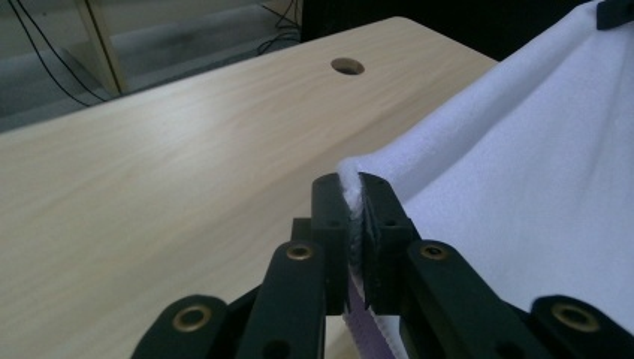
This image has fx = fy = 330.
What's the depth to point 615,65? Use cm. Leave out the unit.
25.1
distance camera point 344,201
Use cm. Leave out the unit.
9.3
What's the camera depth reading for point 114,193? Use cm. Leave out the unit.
27.3
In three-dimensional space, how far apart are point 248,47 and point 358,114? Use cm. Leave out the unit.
160.4
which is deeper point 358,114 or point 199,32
point 199,32
